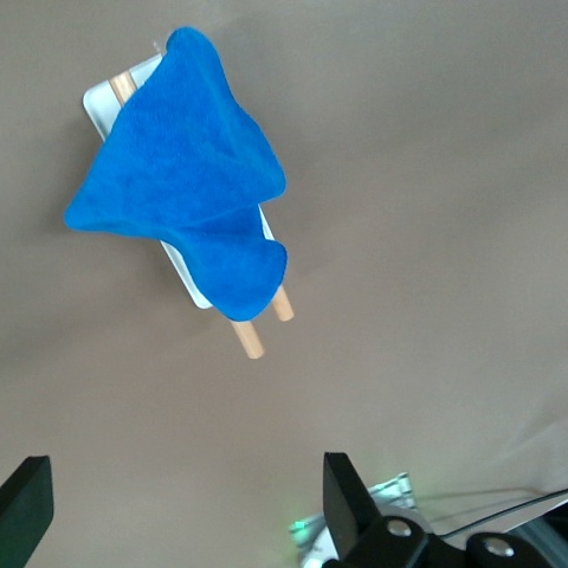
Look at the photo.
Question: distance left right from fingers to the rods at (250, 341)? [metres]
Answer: right: 0.036 m

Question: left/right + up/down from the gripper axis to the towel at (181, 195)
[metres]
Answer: left: 0.015 m / up: 0.111 m

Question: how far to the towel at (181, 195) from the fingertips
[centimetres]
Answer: 18.7 cm

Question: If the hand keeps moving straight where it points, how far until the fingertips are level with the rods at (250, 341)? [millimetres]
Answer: 219 mm

